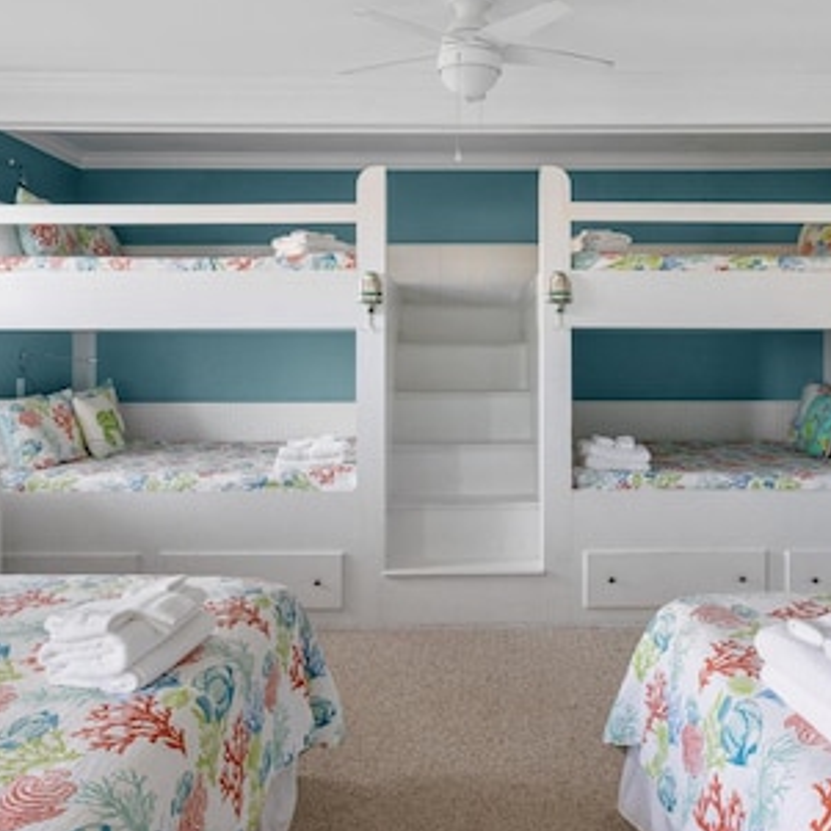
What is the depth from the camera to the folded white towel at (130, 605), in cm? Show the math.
Edge pixels: (51, 640), (201, 591)
Actual span across the line of sight ≈ 29.4 cm
Apparent span = √((201 − 51)² + (640 − 591)²) = 158 px
Focal length ≈ 880 px
Distance = focal length × actual span ÷ apparent span = 880 × 29.4 ÷ 158 = 163.7 cm
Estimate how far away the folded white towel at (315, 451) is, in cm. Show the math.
Edge pixels: (278, 451), (354, 448)
Actual span across the line of sight ≈ 34.8 cm
Apparent span = √((354 − 278)² + (451 − 448)²) = 76 px
Distance = focal length × actual span ÷ apparent span = 880 × 34.8 ÷ 76 = 402.9 cm
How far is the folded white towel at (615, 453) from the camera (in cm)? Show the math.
Edge pixels: (579, 453), (651, 454)
Actual span across the line of sight ≈ 32.1 cm
Apparent span = √((651 − 579)² + (454 − 453)²) = 72 px
Distance = focal length × actual span ÷ apparent span = 880 × 32.1 ÷ 72 = 392.3 cm
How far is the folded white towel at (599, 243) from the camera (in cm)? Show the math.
Edge pixels: (572, 241), (633, 241)
Actual span across the line of sight ≈ 26.6 cm
Apparent span = 633 − 572 = 61 px
Distance = focal length × actual span ÷ apparent span = 880 × 26.6 ÷ 61 = 383.7 cm
